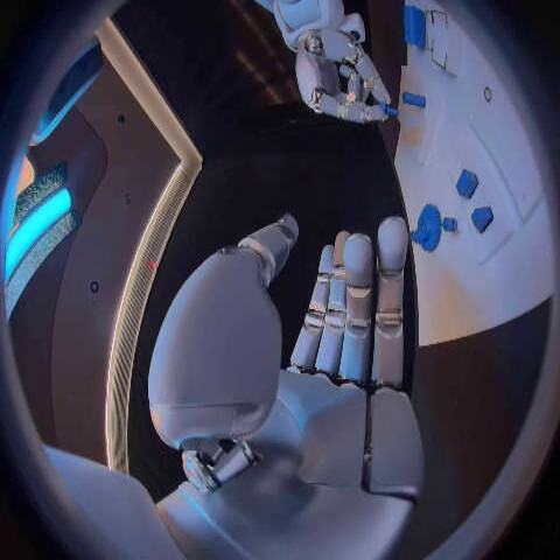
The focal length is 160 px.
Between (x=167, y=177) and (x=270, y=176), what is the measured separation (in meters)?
1.044

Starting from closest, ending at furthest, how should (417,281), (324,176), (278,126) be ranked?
(417,281) < (324,176) < (278,126)

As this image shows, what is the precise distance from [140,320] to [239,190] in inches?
47.87

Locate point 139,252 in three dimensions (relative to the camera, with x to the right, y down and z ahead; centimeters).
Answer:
(-118.1, -17.0, 99.3)

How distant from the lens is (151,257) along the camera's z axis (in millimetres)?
1075

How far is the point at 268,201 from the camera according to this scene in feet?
2.661

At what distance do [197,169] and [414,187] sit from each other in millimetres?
1742

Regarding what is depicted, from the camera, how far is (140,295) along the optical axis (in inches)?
39.83

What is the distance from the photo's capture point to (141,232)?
39.29 inches

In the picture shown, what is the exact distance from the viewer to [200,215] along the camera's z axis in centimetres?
106.8

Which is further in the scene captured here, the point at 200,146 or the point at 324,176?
the point at 200,146

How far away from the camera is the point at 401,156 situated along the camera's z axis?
0.261 metres

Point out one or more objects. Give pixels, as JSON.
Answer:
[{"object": "blue gear-shaped disc", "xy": [427, 226]}]

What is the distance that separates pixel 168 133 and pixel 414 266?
1909 mm

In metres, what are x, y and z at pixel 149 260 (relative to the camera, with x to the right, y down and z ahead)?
(-1.119, -0.118, 1.068)

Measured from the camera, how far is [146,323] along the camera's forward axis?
1.017m

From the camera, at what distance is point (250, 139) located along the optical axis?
3.692 feet

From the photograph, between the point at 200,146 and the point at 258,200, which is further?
the point at 200,146
